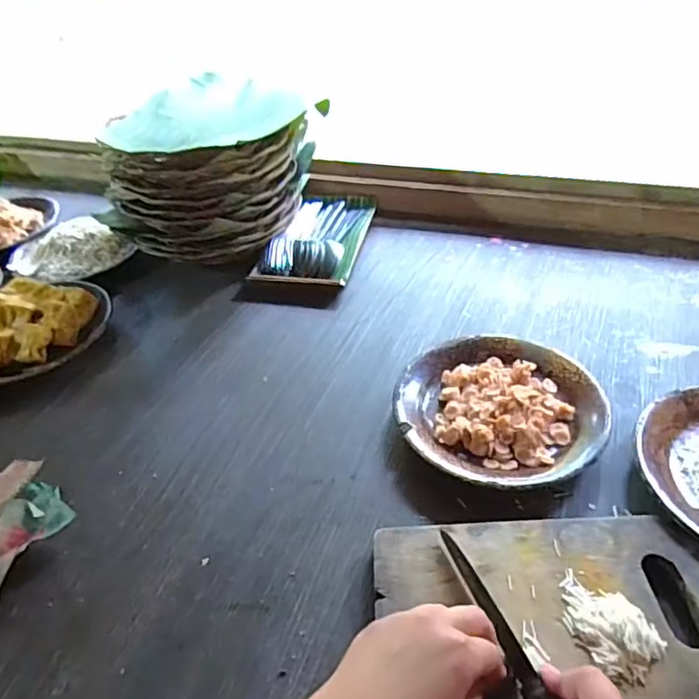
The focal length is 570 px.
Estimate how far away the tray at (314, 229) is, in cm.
78.8
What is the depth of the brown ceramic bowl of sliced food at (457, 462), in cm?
52.7
